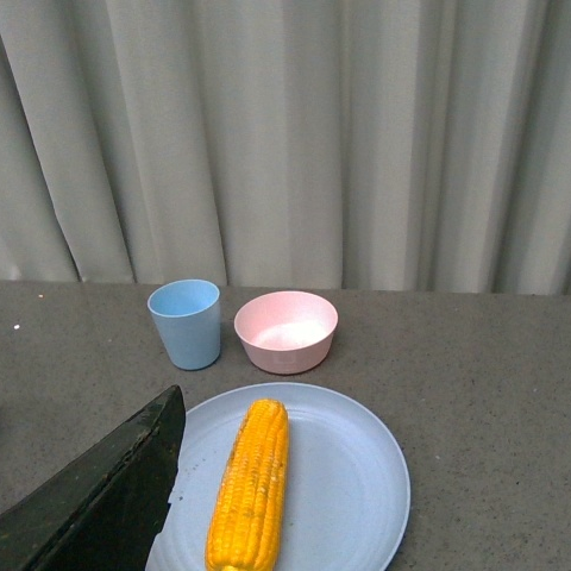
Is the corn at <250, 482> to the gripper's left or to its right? Left.
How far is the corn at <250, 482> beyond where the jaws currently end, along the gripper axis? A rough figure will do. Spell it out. Sixteen centimetres.
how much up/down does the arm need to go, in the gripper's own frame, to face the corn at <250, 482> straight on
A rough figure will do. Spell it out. Down twenty-three centimetres.
